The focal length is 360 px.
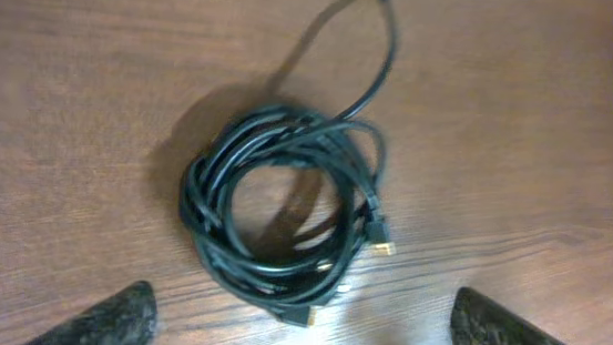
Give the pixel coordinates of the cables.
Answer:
[205, 214]

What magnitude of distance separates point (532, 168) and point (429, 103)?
0.155 meters

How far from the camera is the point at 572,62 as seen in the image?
0.416 meters

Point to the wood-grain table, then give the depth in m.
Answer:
(532, 110), 0.375 m

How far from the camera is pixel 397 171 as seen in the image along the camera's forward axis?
0.939 ft

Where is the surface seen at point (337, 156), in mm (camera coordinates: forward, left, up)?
(227, -20, 10)

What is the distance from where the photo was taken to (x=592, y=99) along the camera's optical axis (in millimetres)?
434

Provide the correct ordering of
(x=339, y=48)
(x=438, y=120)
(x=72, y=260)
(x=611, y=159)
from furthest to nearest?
(x=611, y=159) → (x=438, y=120) → (x=339, y=48) → (x=72, y=260)

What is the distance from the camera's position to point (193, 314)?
0.692 ft

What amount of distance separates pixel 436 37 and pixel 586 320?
1.214ft

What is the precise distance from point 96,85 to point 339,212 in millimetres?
159

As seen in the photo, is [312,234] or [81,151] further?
[312,234]

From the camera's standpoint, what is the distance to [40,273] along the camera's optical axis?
179 millimetres

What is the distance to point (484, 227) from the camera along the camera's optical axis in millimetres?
331

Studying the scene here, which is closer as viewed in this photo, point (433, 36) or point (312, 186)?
point (312, 186)

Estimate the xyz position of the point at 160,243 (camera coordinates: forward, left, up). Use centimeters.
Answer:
(20.5, 8.3, -4.0)

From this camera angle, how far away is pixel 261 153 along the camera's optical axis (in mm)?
209

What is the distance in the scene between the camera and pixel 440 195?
307 mm

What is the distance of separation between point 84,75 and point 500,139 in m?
0.346
